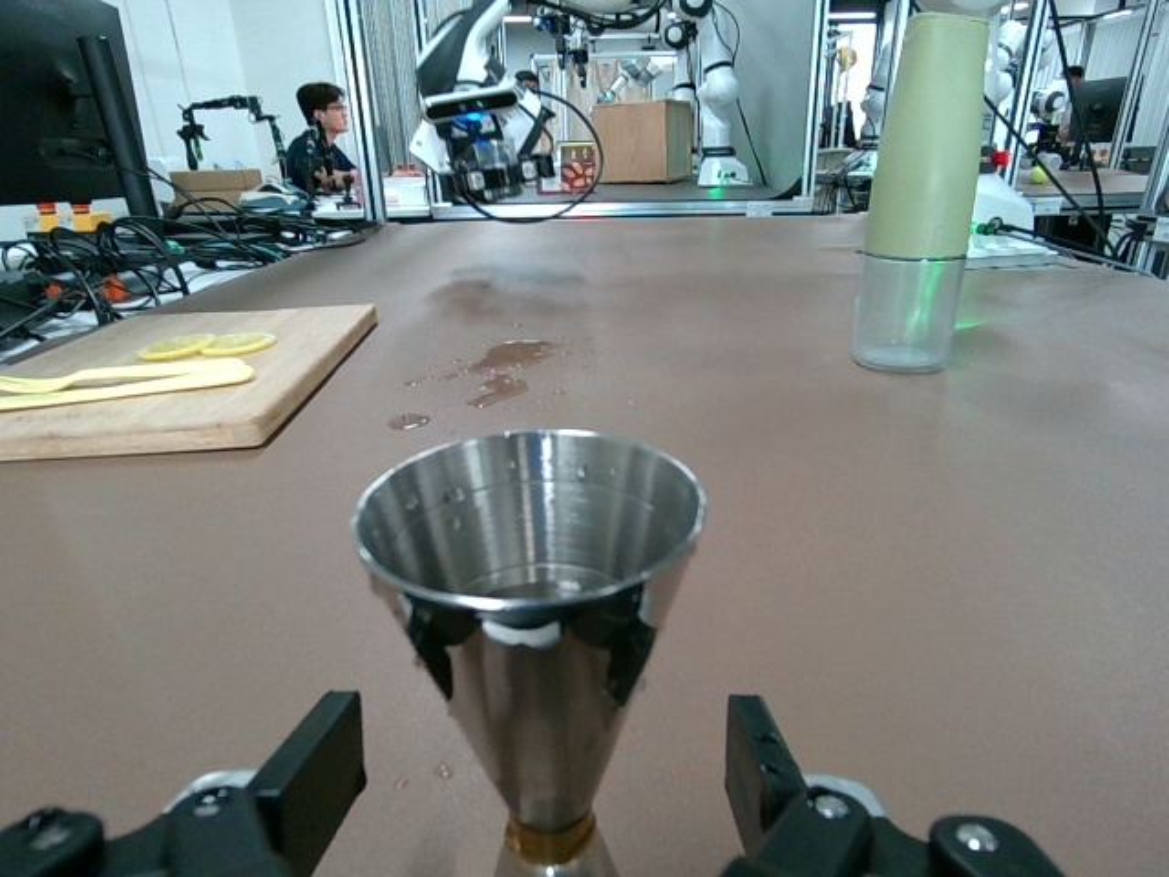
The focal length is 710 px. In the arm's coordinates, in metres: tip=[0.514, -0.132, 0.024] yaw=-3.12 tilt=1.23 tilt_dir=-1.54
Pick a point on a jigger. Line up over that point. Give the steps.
Jigger: at (528, 567)
Going straight down, the gripper lands at: (557, 828)
Error right in the image ~ 0.003 m
Error up in the image ~ -0.029 m (measured parallel to the ground, though from here the point appears above the landing spot)
Image right, in the arm's axes = (cos(yaw), sin(yaw)) = (cos(-3.12), sin(-3.12)) = (-1.000, -0.022)
Image up, in the arm's axes = (-sin(yaw), cos(yaw)) = (0.022, -1.000)
Move = error right * image right + error up * image up = 0.003 * (-1.000, -0.022) + (-0.029) * (0.022, -1.000) = (-0.004, 0.029) m
New position = tip + move = (0.514, -0.132) + (-0.004, 0.029) = (0.510, -0.103) m
Distance to move = sqrt((-0.004)**2 + 0.029**2) = 0.029 m
Lined up to begin with (within 0.02 m)? 0.029 >= 0.02, so no
